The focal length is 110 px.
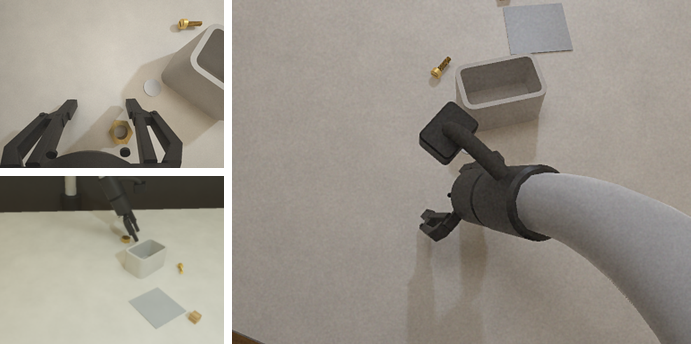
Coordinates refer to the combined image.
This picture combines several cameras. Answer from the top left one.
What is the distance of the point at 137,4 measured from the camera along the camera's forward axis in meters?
0.193

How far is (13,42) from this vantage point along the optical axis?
6.36 inches

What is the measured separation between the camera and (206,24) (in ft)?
0.639

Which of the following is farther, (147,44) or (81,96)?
(147,44)

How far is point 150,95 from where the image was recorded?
0.515 feet

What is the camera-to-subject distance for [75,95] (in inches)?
5.96

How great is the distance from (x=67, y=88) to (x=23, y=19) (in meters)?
0.130

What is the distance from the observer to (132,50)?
17.3cm

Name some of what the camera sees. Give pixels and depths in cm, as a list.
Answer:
- bolt (186, 23): 17.5 cm
- nut (123, 138): 13.4 cm
- coin (152, 87): 16.0 cm
- bin (195, 78): 11.6 cm

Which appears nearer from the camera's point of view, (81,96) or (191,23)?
(81,96)

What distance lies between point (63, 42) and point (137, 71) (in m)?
0.118

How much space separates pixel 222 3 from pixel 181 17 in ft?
0.308

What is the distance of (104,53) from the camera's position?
16.8cm

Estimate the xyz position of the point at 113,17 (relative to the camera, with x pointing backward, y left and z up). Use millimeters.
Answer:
(-184, -3, 109)

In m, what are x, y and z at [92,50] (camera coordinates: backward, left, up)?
(-0.168, 0.030, 0.050)

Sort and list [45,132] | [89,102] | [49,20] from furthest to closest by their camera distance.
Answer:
[49,20]
[89,102]
[45,132]

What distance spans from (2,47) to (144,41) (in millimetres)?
209

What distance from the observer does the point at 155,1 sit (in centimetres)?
19.8
